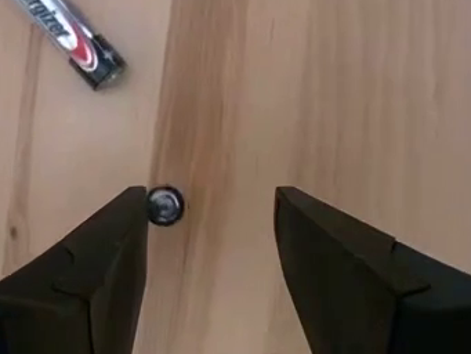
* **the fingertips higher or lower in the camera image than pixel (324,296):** higher
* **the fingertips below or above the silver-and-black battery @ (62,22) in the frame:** below
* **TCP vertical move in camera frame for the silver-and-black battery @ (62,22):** up
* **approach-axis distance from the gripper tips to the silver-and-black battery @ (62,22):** 4.9 cm
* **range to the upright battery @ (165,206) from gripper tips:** 4.0 cm
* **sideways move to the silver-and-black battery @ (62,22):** left 4.4 cm
